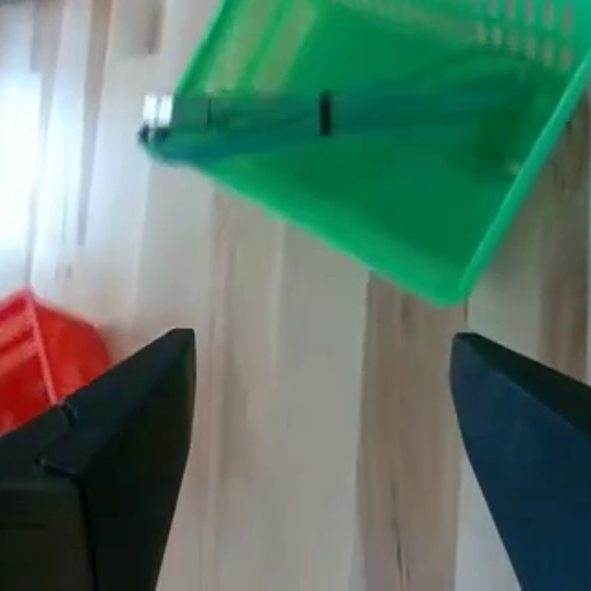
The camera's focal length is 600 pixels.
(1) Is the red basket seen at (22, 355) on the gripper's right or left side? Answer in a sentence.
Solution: The red basket seen at (22, 355) lies to the gripper's left.
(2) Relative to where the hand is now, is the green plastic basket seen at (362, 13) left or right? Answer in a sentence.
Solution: To reach the green plastic basket seen at (362, 13), the hand has to go right.
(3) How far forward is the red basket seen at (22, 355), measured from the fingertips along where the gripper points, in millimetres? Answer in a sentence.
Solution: Along where the gripper points, the separation between its tips and the red basket seen at (22, 355) is 199 millimetres.
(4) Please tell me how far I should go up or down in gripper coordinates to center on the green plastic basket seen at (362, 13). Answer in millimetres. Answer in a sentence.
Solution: The gripper's vertical error to the green plastic basket seen at (362, 13), expressed in its own frame, is 72 millimetres up.
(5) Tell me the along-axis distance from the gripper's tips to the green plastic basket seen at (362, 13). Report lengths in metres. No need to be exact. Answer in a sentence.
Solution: Counting only the direction the gripper points, the green plastic basket seen at (362, 13) is ahead of the jaw tips by 0.21 metres.
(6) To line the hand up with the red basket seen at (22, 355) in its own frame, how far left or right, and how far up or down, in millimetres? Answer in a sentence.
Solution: To center the red basket seen at (22, 355) on the tool axis, the gripper moves 150 millimetres left and 105 millimetres down.
